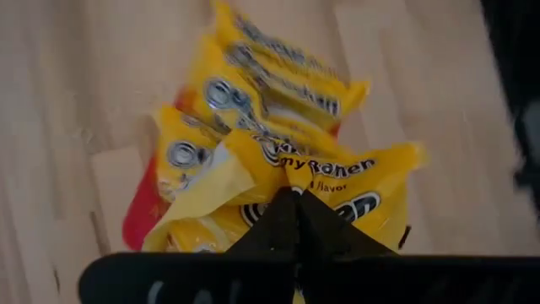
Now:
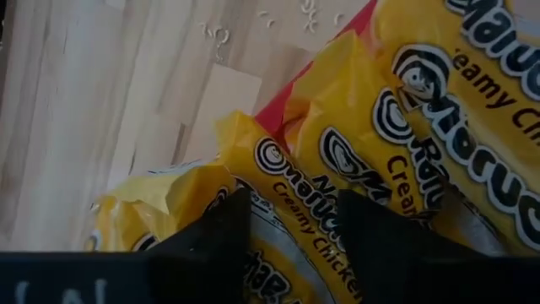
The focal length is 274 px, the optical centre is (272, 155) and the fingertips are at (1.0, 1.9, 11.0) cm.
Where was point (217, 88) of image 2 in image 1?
[104, 169]
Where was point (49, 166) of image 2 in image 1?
out of view
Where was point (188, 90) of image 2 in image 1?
[81, 184]
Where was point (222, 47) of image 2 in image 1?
[92, 141]
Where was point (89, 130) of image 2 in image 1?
out of view
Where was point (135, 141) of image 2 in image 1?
[47, 253]
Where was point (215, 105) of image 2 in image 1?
[110, 181]
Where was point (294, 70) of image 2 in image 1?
[153, 128]
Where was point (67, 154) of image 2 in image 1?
out of view
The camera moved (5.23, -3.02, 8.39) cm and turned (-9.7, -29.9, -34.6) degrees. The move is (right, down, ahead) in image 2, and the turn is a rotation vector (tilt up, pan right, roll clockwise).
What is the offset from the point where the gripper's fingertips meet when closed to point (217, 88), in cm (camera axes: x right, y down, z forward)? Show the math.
Match in image 1: (104, 169)
Lens distortion: small
With the camera's turn undone = (104, 169) rotated by (9.7, 29.9, 34.6) degrees = (287, 78)
Shift in x = 287 − 217 = 70 px
Pixels from centre = 287 − 272 = 15 px
Depth = (focal length × move right − pixels from centre × move ahead) ÷ shift = (274 × 5.23 − 15 × 8.39) ÷ 70 = (1433.02 − 125.85) ÷ 70 = 1307.17 ÷ 70 = 18.7 cm
Right of the camera = (x − centre x) × depth ÷ focal length = (217 − 272) × 18.7 ÷ 274 = -3.8 cm
Down from the camera = (y − centre y) × depth ÷ focal length = (88 − 155) × 18.7 ÷ 274 = -4.6 cm
From the fingertips = (right, down, depth) − fingertips = (-3.8, -4.6, 18.7) − (1.0, 1.9, 11.0) = (-4.8, -6.5, 7.7) cm
Between the fingers? no
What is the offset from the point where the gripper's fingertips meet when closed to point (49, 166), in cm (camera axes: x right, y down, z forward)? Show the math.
Match in image 1: out of view, so can't triangulate
Estimated depth ≈ 25.0 cm
Right of the camera ≈ -20.6 cm
Down from the camera ≈ 1.1 cm
From the fingertips = (right, down, depth) − fingertips = (-20.6, 1.1, 25.0) − (1.0, 1.9, 11.0) = (-21.6, -0.8, 14.0) cm
Between the fingers? no
